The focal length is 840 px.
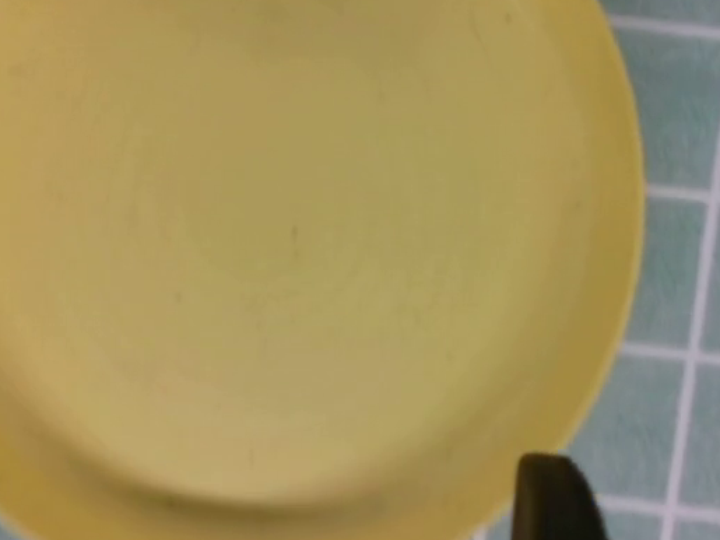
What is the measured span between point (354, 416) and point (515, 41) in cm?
11.3

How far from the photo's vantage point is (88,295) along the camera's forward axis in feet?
0.77

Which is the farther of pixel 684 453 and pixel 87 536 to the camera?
pixel 684 453

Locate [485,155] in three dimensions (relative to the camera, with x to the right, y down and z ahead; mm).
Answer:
(35, -32, 235)

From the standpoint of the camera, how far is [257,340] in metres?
0.24

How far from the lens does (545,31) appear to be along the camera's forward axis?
0.758 ft

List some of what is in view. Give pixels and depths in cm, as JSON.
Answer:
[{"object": "yellow plate", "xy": [259, 241], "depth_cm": 23.6}]

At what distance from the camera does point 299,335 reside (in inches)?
9.30

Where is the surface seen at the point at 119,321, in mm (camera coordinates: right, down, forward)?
(-67, 14, 236)

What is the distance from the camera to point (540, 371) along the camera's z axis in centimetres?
22.9

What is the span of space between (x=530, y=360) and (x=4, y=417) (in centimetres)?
14.2

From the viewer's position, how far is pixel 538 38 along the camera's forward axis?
232 millimetres

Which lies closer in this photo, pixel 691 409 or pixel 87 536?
pixel 87 536

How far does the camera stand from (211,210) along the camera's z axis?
235 mm

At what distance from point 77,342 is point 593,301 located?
0.465 feet

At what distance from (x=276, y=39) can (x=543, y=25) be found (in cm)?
7.3

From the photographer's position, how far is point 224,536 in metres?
0.23
